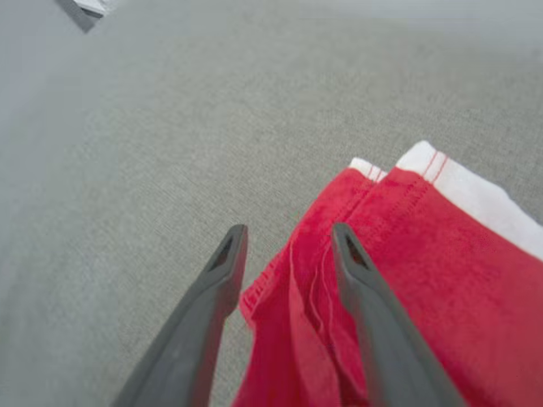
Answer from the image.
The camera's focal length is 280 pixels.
Say the depth of pixel 233,374.
Answer:
Close to 6.0 in.
Is the camera more than 5 in away from pixel 93,386?
Answer:
yes
Find the distance between pixel 172,75 and pixel 304,21.
Answer:
Roughly 5.5 in.
Which has the larger depth value, pixel 172,75 or pixel 419,245?
Answer:
pixel 172,75
Is pixel 37,231 more distant from the camera than 5.8 in?
Answer:
yes
At what distance from the camera does pixel 304,21 appear?
Answer:
That's 10.9 in.
